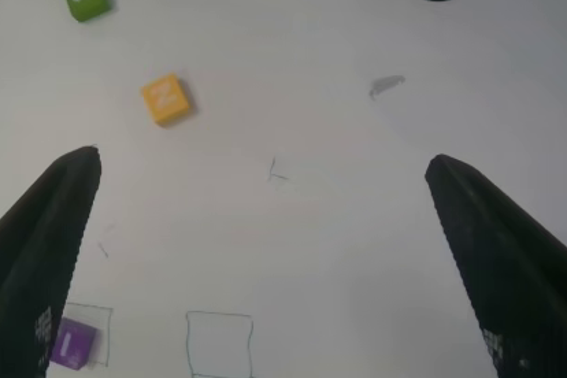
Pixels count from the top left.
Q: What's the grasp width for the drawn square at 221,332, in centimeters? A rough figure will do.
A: 5cm.
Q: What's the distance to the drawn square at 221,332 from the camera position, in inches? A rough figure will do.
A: 13in.
